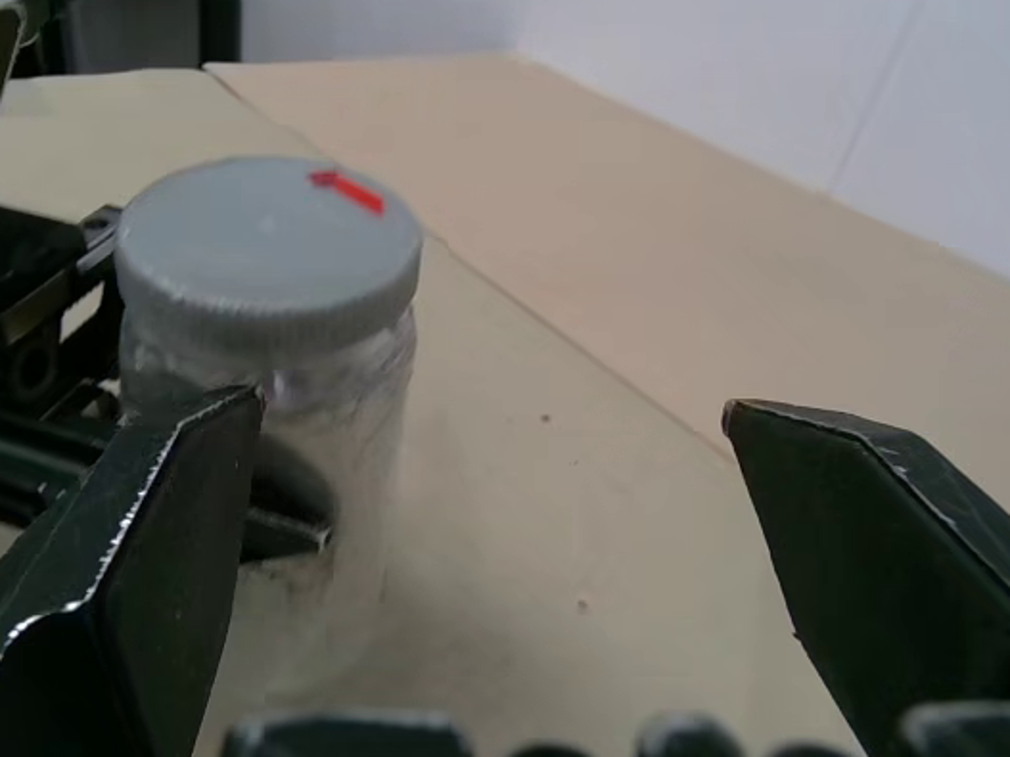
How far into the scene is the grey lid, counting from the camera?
0.130 m

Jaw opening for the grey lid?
0.055 m

